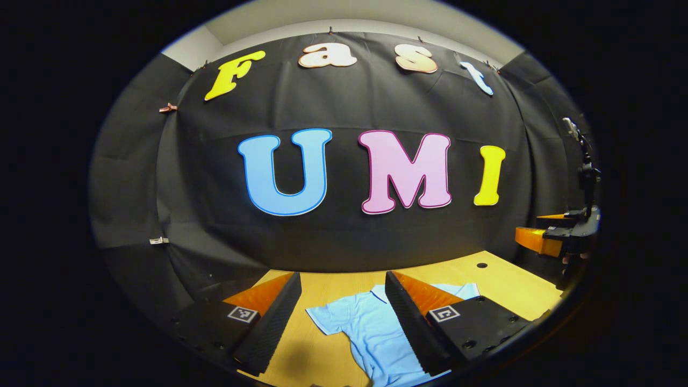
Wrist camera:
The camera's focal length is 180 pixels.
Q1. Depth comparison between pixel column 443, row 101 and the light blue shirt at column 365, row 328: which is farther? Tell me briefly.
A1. Looks like pixel column 443, row 101.

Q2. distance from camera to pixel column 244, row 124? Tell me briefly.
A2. Close to 19.9 inches.

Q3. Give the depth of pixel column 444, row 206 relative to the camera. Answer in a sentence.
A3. That's 23.2 inches.

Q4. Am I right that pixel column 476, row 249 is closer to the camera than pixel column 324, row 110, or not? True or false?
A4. False.

